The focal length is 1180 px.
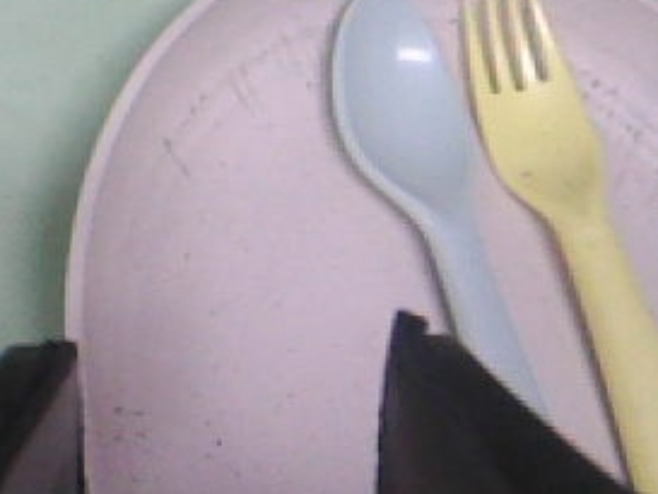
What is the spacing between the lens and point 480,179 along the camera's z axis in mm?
278

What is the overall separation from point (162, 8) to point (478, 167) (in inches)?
3.23

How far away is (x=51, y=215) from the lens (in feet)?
0.758

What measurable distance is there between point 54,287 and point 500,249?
10.3 centimetres

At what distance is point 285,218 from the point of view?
250 mm

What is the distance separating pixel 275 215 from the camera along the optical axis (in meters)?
0.249

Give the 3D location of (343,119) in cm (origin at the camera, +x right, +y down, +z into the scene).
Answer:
(0.3, -2.8, 25.6)

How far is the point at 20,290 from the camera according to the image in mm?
224

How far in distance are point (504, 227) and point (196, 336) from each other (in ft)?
0.270

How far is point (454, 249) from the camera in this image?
25.6 centimetres

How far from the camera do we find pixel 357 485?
0.237 m

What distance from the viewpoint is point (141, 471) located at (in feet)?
0.698

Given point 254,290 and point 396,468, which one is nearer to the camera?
point 396,468

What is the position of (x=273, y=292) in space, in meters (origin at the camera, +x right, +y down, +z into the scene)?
(-0.011, 0.009, 0.243)

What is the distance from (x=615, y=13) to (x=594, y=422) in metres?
0.097

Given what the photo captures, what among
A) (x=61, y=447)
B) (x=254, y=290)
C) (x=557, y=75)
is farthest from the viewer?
(x=557, y=75)

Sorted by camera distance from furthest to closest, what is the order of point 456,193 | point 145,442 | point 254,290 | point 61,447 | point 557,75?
point 557,75 → point 456,193 → point 254,290 → point 145,442 → point 61,447

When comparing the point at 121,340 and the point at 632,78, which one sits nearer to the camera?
the point at 121,340

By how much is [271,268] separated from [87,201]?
53 mm

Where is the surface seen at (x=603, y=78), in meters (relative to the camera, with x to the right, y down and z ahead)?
(0.067, -0.042, 0.295)

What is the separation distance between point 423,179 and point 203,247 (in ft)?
0.173

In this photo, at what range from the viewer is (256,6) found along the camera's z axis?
246mm

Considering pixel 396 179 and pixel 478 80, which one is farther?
pixel 478 80
